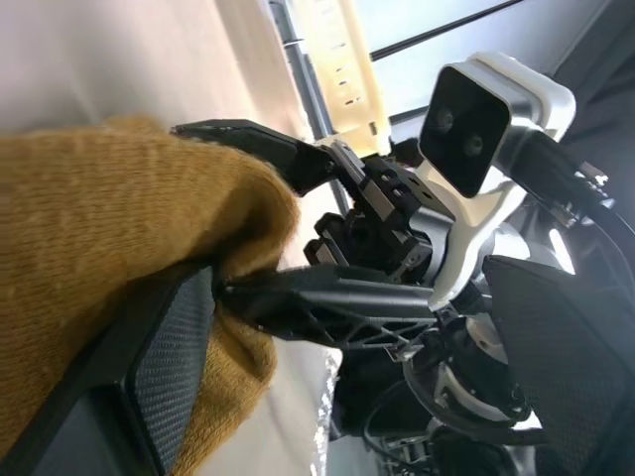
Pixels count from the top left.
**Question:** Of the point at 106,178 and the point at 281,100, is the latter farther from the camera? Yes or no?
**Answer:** Yes.

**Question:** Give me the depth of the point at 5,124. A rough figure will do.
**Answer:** Estimated at 9 cm.

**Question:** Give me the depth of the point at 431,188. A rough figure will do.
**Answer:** Estimated at 16 cm.

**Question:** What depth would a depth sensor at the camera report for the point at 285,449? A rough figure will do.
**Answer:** I'd say 18 cm.

